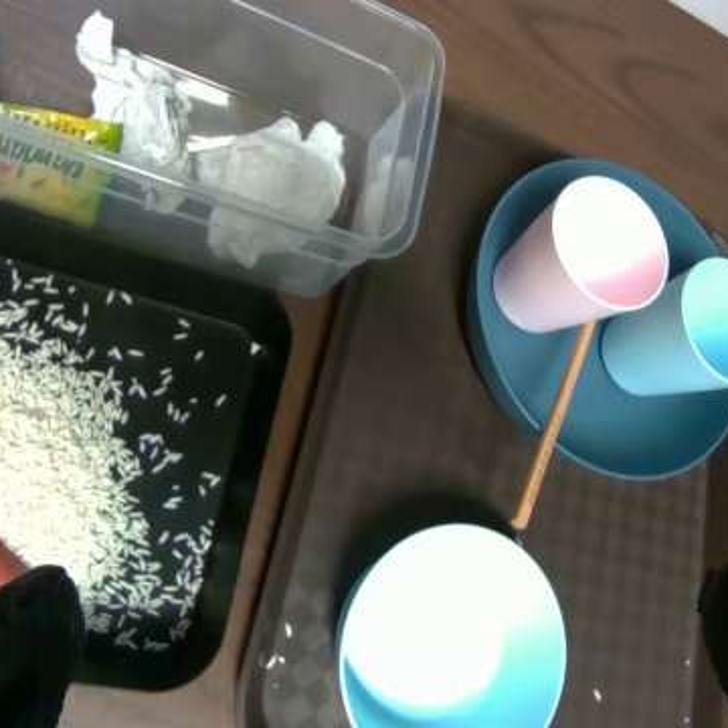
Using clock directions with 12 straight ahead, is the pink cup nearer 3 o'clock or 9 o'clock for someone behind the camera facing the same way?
3 o'clock

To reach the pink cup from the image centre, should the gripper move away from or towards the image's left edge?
away from

